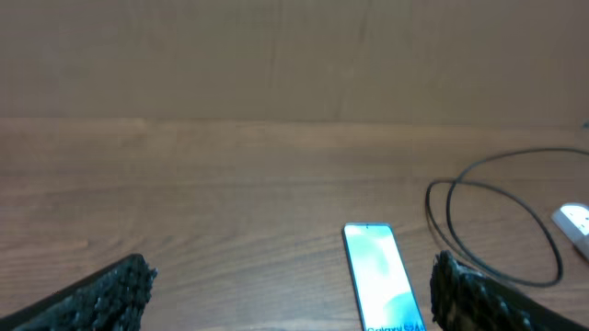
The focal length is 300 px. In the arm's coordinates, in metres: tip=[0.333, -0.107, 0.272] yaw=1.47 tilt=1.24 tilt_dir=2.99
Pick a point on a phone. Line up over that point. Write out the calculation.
Phone: pixel (387, 302)
Where the gripper would land: below the image
Error right in the image ≈ 0.160 m
Error up in the image ≈ 0.097 m
Image right, in the arm's axes = (cos(yaw), sin(yaw)) = (cos(1.47), sin(1.47)) = (0.101, 0.995)
Image up, in the arm's axes = (-sin(yaw), cos(yaw)) = (-0.995, 0.101)
Move = error right * image right + error up * image up = 0.160 * (0.101, 0.995) + 0.097 * (-0.995, 0.101) = (-0.080, 0.169) m
Goal = tip + move = (0.333, -0.107) + (-0.080, 0.169) = (0.253, 0.062) m
Length of the move = sqrt((-0.080)^2 + 0.169^2) = 0.187 m
Lined up to begin with (within 0.02 m)? 0.187 >= 0.02, so no
